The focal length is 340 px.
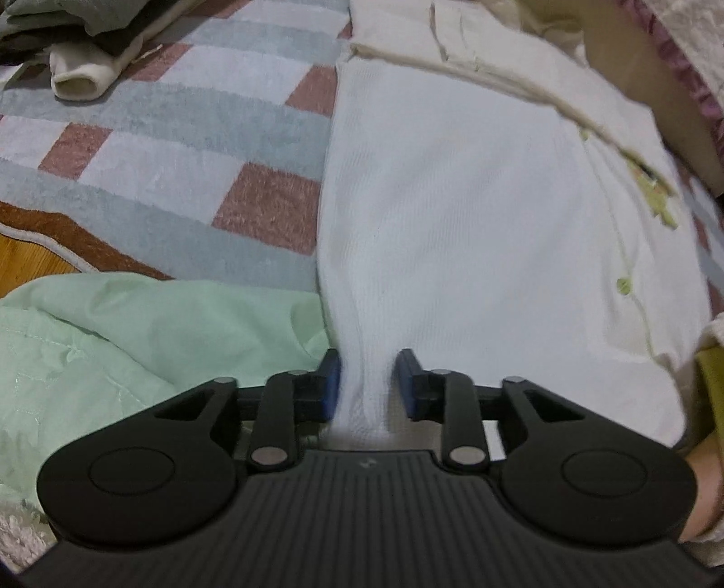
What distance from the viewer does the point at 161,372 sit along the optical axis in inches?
5.57

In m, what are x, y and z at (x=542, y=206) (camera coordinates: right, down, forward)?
(0.150, -0.065, 0.252)

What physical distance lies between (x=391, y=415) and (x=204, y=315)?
0.104 metres

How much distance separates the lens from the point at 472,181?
0.242 metres

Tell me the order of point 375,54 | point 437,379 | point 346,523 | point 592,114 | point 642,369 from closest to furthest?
point 346,523 → point 437,379 → point 642,369 → point 375,54 → point 592,114

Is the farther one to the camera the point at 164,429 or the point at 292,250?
the point at 292,250

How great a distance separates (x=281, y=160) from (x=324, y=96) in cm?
8.2

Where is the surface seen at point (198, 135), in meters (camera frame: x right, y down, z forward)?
(-0.128, -0.114, 0.220)

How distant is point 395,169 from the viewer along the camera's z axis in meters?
0.231

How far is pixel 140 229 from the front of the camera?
0.188 m

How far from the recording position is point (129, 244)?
0.183 metres

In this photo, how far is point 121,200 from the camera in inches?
7.53

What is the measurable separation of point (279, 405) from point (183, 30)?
1.343ft

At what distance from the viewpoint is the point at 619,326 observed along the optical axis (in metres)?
0.224

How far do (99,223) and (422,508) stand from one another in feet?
0.827

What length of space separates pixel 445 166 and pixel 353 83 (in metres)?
0.113

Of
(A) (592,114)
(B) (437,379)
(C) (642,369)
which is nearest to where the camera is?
(B) (437,379)

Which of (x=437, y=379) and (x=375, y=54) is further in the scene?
(x=375, y=54)

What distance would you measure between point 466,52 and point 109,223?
0.396 m

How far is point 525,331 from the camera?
0.667 ft

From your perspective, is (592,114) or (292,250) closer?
(292,250)

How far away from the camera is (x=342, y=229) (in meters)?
0.203

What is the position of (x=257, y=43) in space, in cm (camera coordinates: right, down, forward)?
(-11.0, -24.7, 27.0)
